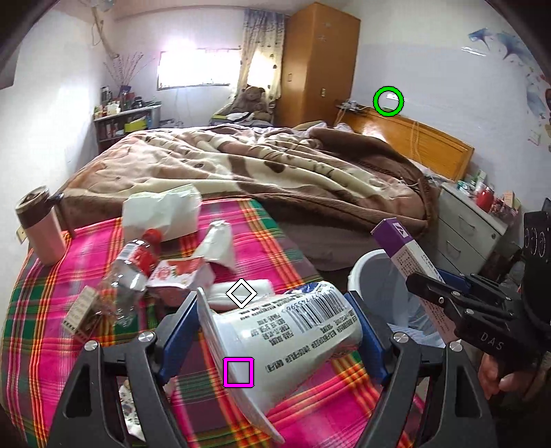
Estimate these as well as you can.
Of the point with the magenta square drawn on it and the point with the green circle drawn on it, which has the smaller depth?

The point with the magenta square drawn on it is closer.

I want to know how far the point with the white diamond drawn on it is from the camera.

The camera is 0.244 meters from the point with the white diamond drawn on it.

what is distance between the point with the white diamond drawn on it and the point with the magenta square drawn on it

Close to 0.184 meters.

